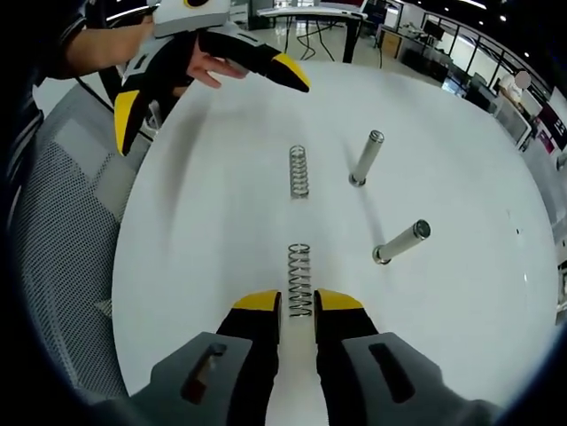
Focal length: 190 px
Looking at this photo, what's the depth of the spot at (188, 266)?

I'd estimate 13 cm.

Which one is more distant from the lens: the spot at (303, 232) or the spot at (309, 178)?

I think the spot at (309, 178).

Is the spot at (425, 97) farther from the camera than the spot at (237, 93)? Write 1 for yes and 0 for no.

1

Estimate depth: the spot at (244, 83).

Close to 28 cm.

